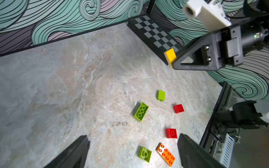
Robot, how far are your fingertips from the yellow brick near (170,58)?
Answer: About 7.5 inches.
